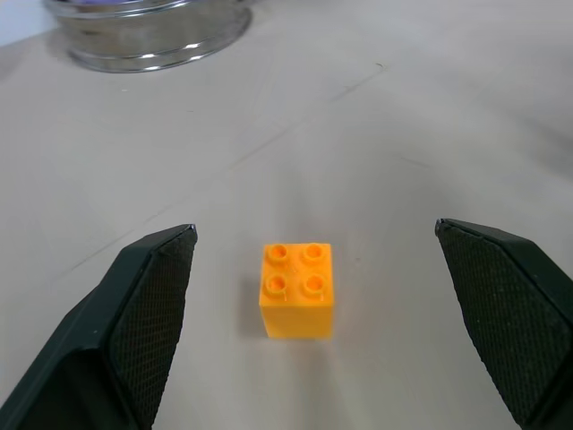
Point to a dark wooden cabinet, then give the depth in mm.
No dark wooden cabinet in view

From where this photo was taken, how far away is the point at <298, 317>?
~151 mm

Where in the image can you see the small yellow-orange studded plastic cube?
<297, 288>

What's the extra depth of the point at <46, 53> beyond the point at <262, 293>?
~255 mm

